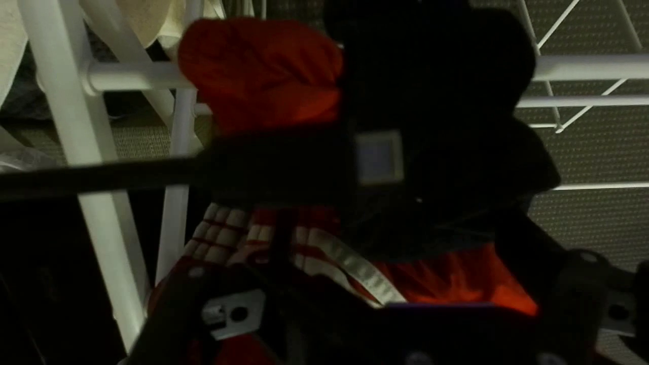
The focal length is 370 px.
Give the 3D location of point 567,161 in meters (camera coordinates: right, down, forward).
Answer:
(0.825, -0.073, 1.271)

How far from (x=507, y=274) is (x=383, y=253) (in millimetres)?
75

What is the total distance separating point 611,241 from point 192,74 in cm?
177.5

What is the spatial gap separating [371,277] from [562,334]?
101 mm

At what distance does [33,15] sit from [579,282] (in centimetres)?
18.2

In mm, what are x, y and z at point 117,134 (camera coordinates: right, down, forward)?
(-287, -67, 513)

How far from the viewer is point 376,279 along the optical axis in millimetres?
173

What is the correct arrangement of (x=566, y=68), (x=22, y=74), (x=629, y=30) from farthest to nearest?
(x=629, y=30) > (x=22, y=74) > (x=566, y=68)

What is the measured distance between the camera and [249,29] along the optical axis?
0.128m

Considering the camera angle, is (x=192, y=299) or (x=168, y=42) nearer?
(x=192, y=299)

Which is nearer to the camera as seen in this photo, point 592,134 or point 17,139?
point 17,139

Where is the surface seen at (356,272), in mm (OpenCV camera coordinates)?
(14, 41, 170)

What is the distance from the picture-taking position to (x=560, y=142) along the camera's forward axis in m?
1.237

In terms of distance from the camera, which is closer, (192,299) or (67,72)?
(192,299)

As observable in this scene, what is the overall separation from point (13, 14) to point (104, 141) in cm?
31.2

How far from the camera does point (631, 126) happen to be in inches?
48.93

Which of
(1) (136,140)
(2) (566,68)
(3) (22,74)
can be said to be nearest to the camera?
(2) (566,68)

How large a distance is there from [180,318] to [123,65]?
0.105 meters

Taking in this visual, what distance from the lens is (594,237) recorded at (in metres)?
1.437

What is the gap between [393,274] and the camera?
0.602 feet

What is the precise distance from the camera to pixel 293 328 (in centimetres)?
9.6

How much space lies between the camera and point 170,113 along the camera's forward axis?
30.9 centimetres

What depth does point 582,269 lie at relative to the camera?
0.356ft
